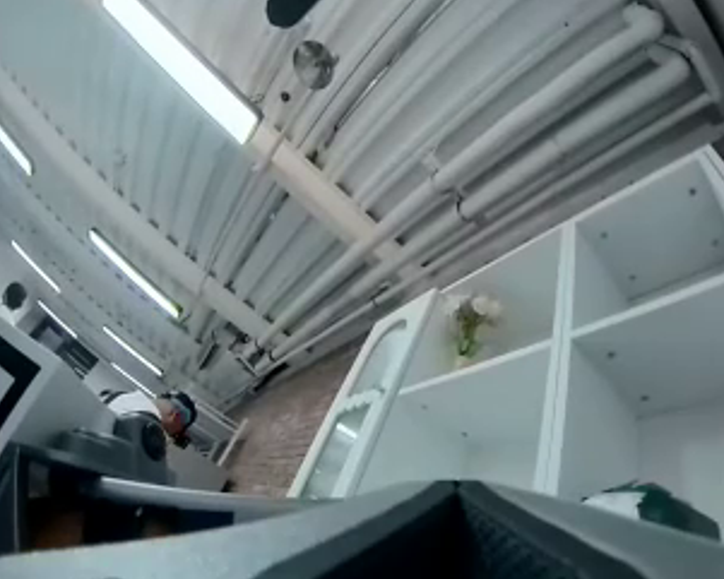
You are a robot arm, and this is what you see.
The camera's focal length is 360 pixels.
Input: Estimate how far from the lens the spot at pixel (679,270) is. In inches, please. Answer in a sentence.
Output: Measured from the camera, the spot at pixel (679,270) is 22.1 inches away.
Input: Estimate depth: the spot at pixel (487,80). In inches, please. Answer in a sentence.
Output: From where the picture was taken, the spot at pixel (487,80) is about 57.9 inches away.
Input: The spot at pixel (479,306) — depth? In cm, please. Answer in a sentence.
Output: Along the camera's viewing axis, the spot at pixel (479,306) is 81.3 centimeters out.
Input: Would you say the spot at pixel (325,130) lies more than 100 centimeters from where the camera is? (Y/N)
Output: Y
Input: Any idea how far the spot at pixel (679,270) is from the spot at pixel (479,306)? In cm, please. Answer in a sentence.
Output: The distance of the spot at pixel (679,270) from the spot at pixel (479,306) is about 45.7 centimeters.
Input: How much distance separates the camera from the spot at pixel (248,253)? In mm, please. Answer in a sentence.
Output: In this image, the depth of the spot at pixel (248,253) is roughly 3313 millimeters.
